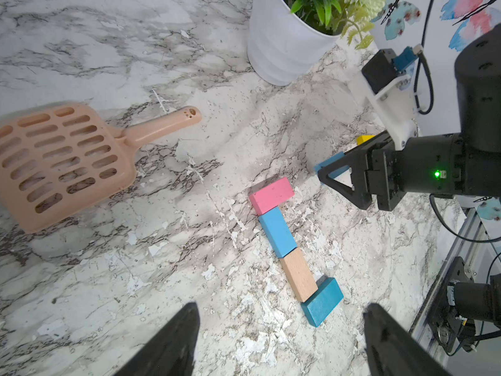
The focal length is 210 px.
For alignment with the tan scoop at (58,162), how should the TCP move sideways and vertically in the tool frame (centimetres)?
Left 19 cm and up 3 cm.
I need to know whether the white plant pot at (286,48) is less than 20 cm from the hand's fingertips.
No.
If the hand keeps moving straight where it points, how far until the fingertips are level with the tan scoop at (58,162) (centimetres)?
11 cm.
